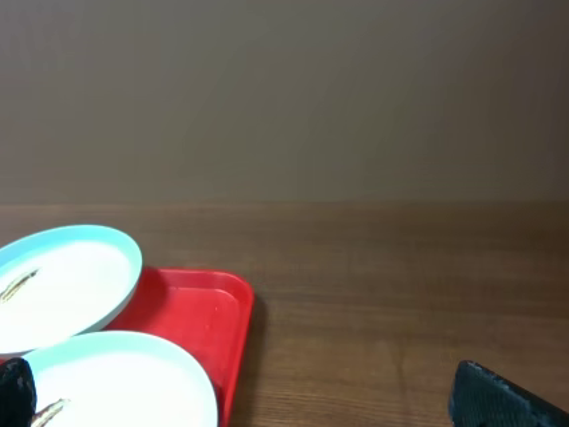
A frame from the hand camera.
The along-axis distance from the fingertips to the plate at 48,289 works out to 306 millimetres.
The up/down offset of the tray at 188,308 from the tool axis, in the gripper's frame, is 177 millimetres down.
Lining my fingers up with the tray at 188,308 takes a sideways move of 54 millimetres left.
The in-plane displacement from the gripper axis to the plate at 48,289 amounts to 203 millimetres left and 179 millimetres down.
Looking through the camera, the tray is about 416 millimetres away.
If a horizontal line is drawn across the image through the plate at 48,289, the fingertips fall below it.
